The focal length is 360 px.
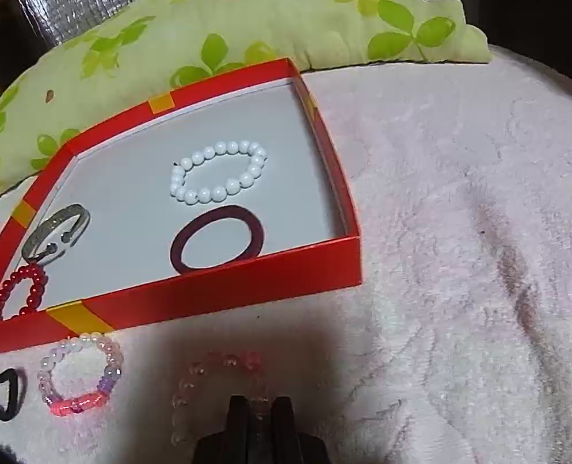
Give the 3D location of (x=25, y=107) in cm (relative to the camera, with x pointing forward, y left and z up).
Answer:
(37.2, 34.5, 19.8)

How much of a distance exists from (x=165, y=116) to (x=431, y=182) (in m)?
0.272

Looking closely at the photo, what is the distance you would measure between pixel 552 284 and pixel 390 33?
0.314m

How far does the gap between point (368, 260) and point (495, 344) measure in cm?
7.0

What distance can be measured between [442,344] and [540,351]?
0.045m

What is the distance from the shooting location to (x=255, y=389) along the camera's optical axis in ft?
0.411

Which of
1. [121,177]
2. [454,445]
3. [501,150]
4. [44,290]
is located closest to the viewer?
[454,445]

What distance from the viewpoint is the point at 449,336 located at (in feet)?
0.419

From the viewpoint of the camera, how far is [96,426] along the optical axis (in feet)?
0.404

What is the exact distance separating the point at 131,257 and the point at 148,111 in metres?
0.216

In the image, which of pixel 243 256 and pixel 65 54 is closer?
pixel 243 256

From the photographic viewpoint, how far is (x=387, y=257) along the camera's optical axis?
0.539 ft

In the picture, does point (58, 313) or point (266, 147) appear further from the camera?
point (266, 147)

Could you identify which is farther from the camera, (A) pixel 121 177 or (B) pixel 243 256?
(A) pixel 121 177

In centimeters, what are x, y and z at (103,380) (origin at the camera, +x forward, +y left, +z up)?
(13.7, 8.5, -6.6)

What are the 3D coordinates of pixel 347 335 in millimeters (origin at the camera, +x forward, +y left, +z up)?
(136, -25, -41)

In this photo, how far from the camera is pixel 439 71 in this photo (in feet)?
1.113

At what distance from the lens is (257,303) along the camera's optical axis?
0.155 m

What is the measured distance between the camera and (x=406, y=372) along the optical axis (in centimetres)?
12.0

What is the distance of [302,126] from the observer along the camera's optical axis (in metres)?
0.262

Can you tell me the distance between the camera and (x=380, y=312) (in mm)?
141

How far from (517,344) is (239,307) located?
4.86 inches

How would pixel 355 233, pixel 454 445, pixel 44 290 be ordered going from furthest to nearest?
1. pixel 44 290
2. pixel 355 233
3. pixel 454 445
